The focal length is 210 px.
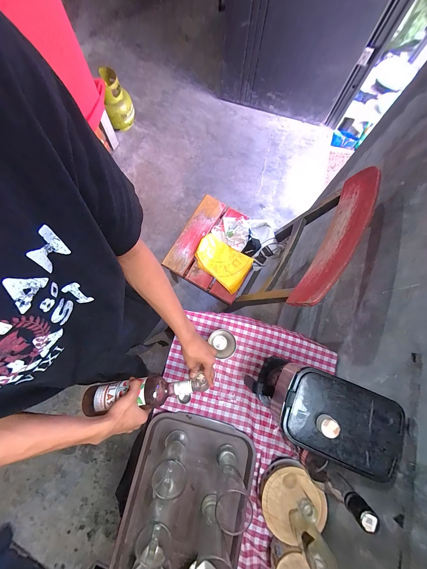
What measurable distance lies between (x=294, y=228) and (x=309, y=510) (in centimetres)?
80.2

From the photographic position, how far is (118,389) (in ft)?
1.58

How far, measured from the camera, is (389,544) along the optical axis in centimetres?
35.5

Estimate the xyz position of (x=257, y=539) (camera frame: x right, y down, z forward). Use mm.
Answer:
(108, 646, 506)

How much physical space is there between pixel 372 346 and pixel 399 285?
0.16m

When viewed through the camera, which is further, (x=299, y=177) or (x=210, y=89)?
(x=210, y=89)

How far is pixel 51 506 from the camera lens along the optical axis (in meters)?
1.02

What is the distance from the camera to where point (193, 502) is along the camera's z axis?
52.5 cm

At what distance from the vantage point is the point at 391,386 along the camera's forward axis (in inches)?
17.52

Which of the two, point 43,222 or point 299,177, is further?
point 299,177

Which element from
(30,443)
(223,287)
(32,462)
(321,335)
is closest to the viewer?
(30,443)

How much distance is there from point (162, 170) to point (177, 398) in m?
1.51

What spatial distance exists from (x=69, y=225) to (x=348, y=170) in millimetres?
1033

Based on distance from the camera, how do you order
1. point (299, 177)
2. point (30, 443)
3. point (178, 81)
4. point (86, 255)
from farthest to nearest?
point (178, 81) → point (299, 177) → point (30, 443) → point (86, 255)

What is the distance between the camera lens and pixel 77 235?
0.22 m

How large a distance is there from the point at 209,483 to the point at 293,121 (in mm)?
1998

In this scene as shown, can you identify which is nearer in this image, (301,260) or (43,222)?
(43,222)

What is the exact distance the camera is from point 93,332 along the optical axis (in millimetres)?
310

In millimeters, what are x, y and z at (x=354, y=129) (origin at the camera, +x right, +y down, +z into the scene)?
(1068, -1176, 1690)

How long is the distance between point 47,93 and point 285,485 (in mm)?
779

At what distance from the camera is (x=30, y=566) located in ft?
3.08

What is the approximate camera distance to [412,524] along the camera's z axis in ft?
1.09

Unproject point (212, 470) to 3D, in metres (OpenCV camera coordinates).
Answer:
(-0.005, 0.506, 0.549)
